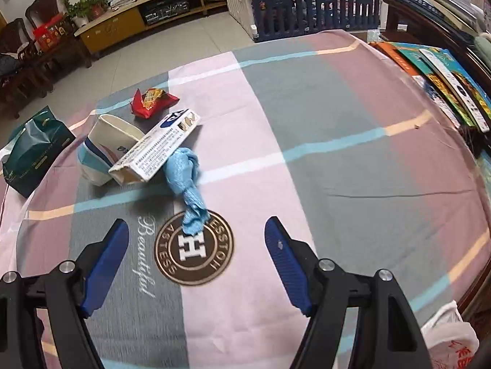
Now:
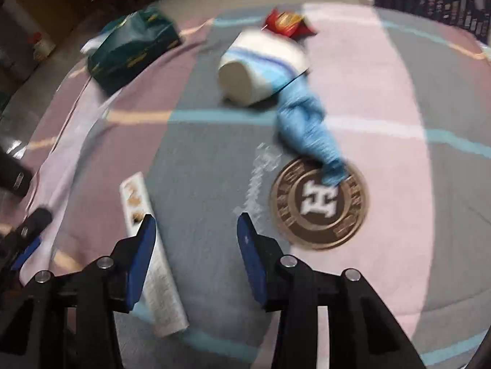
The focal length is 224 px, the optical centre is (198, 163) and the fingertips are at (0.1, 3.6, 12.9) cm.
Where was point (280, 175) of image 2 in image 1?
[158, 236]
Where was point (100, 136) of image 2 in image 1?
[28, 234]
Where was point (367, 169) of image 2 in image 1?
[230, 209]
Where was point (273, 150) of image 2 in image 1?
[149, 219]
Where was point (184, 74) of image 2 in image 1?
[76, 170]
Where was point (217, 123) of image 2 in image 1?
[107, 207]
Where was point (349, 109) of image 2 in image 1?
[209, 162]
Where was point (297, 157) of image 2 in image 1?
[169, 218]
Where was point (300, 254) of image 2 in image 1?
[187, 290]
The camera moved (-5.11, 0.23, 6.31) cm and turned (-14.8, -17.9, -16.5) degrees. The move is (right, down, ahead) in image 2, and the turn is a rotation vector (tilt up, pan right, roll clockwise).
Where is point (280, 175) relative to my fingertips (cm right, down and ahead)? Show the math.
Match in image 1: (158, 236)
Lens distortion: too large to triangulate
Depth ≈ 18.2 cm
Right of the camera ≈ 7.0 cm
Down from the camera ≈ 1.1 cm
From the fingertips = (right, down, depth) - fingertips = (7.0, 1.1, 18.2) - (0.1, 3.6, 12.9) = (6.9, -2.5, 5.3) cm
Between the fingers? no
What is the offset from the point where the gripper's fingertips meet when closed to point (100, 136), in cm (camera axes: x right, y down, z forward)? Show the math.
Match in image 1: (28, 234)
Lens distortion: too large to triangulate
Depth ≈ 28.9 cm
Right of the camera ≈ -13.6 cm
Down from the camera ≈ -3.7 cm
From the fingertips = (right, down, depth) - fingertips = (-13.6, -3.7, 28.9) - (0.1, 3.6, 12.9) = (-13.7, -7.3, 16.0) cm
Between the fingers? no
